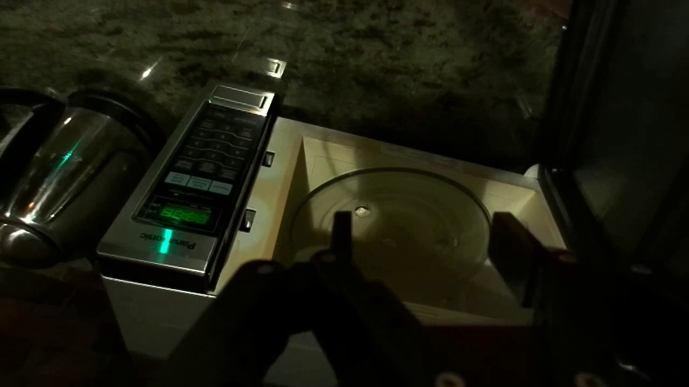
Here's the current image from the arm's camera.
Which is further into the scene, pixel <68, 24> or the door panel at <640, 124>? pixel <68, 24>
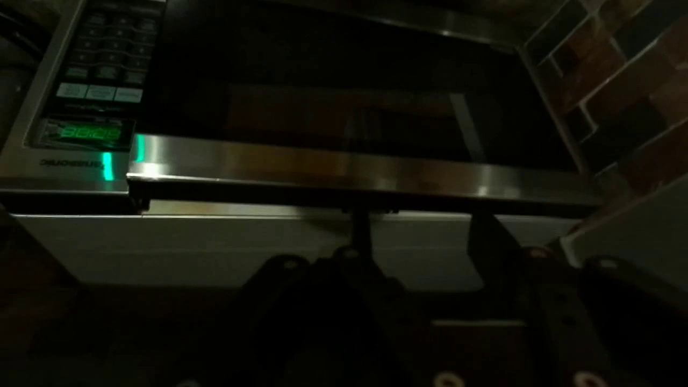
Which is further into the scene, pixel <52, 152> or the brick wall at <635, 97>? the brick wall at <635, 97>
